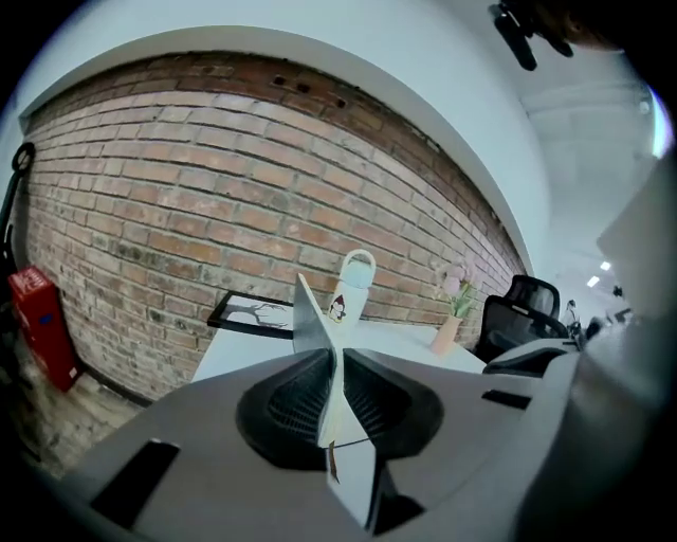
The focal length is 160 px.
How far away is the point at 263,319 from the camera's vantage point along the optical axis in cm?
32.9

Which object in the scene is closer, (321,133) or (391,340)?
(321,133)

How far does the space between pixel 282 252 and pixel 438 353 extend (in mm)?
548

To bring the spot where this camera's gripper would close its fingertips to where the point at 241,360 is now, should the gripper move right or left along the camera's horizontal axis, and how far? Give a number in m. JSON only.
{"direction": "left", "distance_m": 0.151}

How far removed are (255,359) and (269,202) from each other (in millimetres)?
343

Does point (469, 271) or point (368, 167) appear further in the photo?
point (368, 167)

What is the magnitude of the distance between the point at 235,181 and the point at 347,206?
29.8 cm

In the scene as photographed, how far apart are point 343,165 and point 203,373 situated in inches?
20.69

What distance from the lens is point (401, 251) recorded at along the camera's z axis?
20.33 inches

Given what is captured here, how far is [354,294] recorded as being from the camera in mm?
370

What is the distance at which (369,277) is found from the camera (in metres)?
0.396

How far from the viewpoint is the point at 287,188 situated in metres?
0.365

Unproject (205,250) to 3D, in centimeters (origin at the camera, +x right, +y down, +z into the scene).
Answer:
(-33.2, -5.2, 33.6)

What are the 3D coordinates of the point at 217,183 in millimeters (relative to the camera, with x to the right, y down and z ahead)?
(-292, -214, 308)

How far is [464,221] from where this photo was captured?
59.4 cm

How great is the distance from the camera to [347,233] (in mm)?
443

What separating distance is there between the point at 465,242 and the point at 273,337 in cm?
85.0

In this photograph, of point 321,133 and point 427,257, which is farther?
point 427,257

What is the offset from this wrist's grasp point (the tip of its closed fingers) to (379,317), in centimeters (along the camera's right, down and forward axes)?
(14.6, 11.5, 44.7)

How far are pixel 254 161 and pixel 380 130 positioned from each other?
380mm

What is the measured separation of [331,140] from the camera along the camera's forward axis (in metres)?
0.362

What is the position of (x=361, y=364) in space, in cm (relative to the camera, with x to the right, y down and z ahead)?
(1.5, 5.6, 8.6)

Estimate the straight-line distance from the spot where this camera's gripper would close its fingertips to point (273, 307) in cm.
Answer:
33.4

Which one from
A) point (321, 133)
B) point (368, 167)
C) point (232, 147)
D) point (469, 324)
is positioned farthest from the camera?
point (469, 324)

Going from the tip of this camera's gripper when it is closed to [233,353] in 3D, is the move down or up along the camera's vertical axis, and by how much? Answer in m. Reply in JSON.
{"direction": "down", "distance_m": 0.076}

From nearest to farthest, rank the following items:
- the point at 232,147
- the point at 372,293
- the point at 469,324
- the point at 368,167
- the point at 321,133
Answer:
1. the point at 232,147
2. the point at 321,133
3. the point at 368,167
4. the point at 372,293
5. the point at 469,324

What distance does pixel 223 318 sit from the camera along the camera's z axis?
10.67 inches
